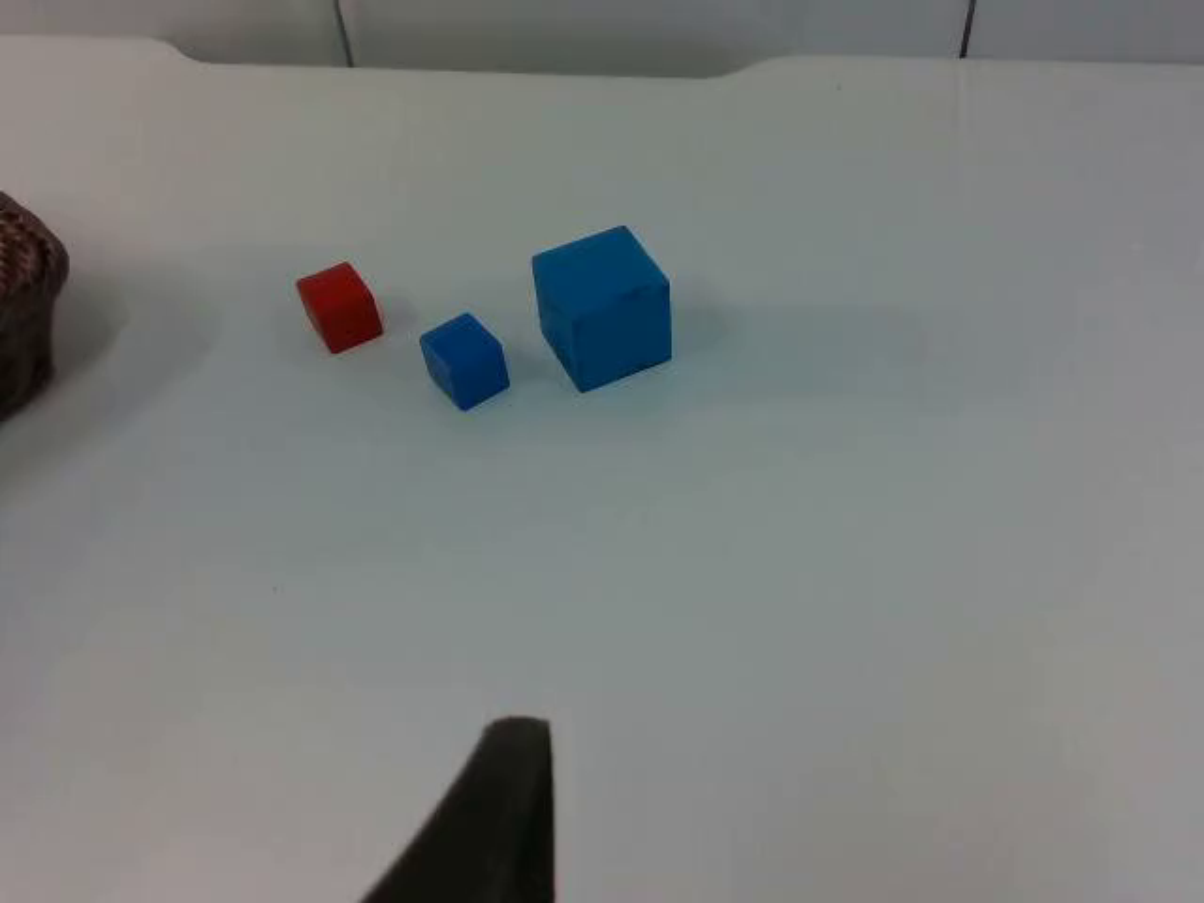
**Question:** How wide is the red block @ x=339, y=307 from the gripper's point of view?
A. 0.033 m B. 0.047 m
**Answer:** A.

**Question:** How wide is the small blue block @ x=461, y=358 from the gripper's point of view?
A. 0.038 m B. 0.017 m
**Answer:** A.

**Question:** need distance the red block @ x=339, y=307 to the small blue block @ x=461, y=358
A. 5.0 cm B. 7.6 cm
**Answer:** B.

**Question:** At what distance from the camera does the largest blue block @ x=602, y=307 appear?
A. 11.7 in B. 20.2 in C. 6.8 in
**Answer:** B.

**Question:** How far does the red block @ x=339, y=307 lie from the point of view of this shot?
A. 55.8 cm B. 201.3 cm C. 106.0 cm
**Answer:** A.

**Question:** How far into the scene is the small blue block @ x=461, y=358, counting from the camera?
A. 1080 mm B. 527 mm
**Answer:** B.

